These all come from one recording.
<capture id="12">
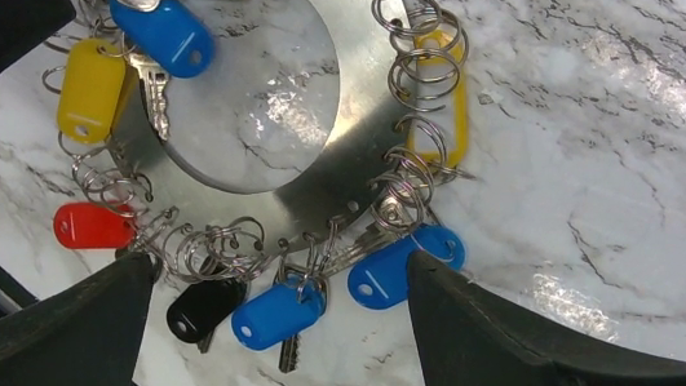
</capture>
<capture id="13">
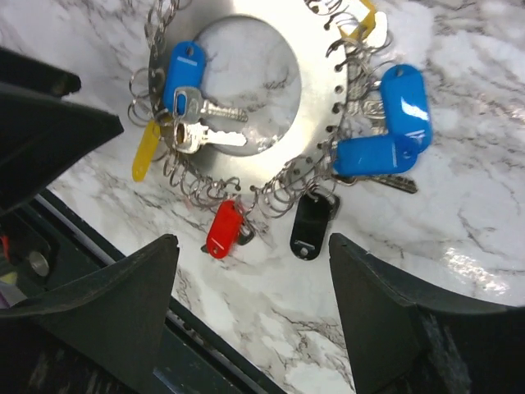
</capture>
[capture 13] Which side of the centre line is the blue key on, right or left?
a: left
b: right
b
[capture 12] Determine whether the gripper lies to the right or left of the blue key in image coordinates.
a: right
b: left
a
